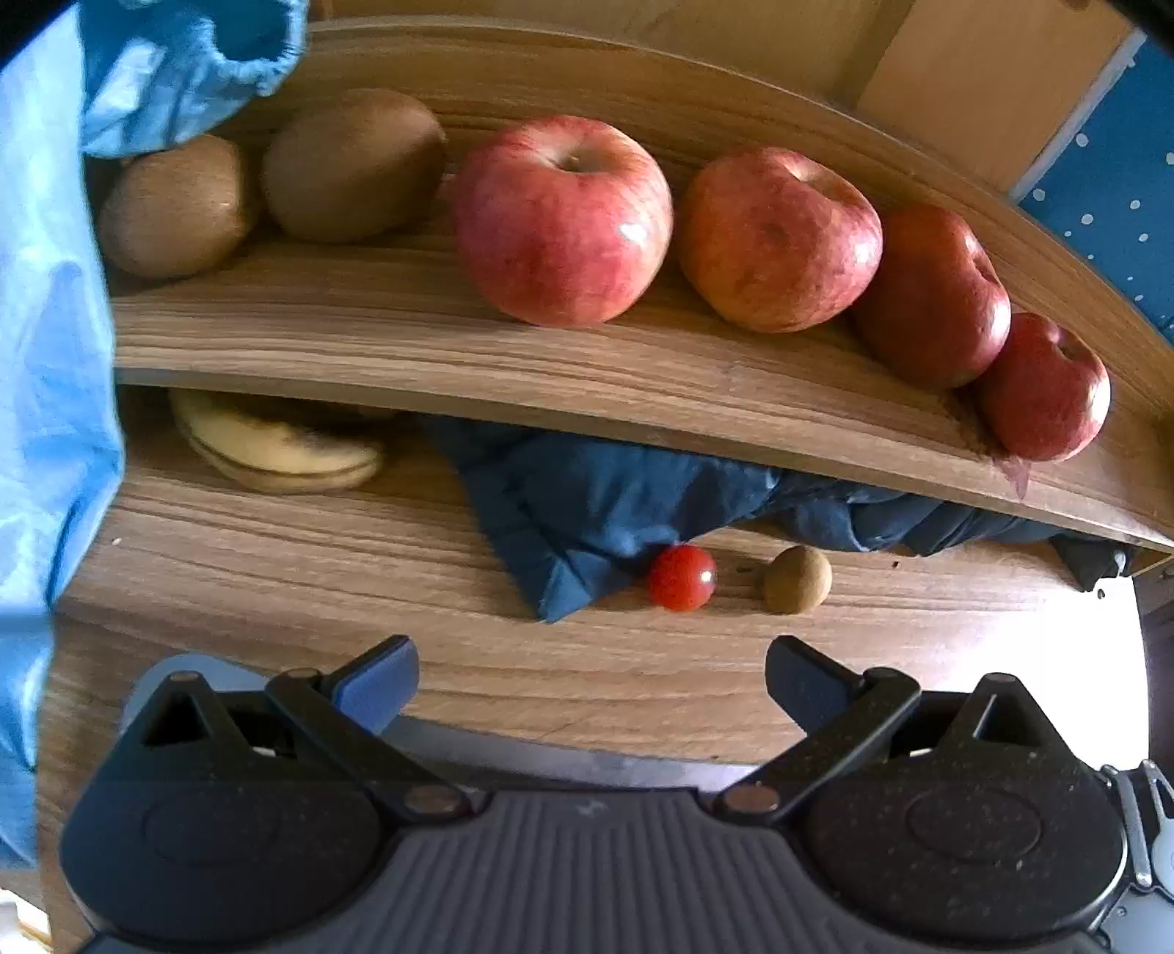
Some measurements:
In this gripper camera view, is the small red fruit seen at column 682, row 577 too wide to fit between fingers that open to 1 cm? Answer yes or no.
yes
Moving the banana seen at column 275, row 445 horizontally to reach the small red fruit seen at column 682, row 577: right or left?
right
